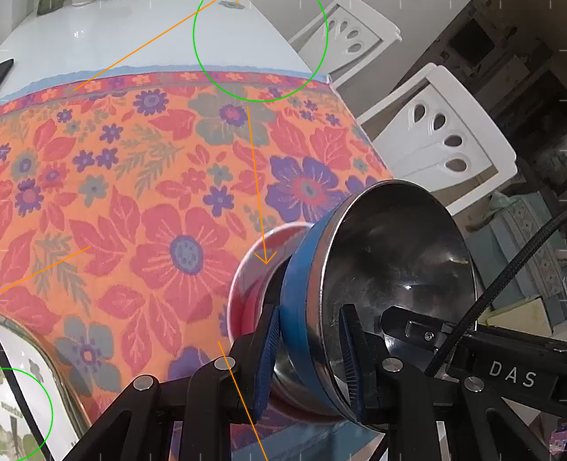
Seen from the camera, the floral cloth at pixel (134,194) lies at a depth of 0.238 metres.
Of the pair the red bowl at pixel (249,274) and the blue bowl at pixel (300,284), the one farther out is the red bowl.
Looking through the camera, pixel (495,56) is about 2.923 metres away.
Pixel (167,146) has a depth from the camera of 0.279 metres.
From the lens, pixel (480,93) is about 3.621 metres away.
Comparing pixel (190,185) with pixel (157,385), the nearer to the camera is pixel (157,385).
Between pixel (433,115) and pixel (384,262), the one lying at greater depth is pixel (433,115).
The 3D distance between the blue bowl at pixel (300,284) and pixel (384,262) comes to 0.085 metres.
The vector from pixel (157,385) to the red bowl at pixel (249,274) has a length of 0.113 metres.
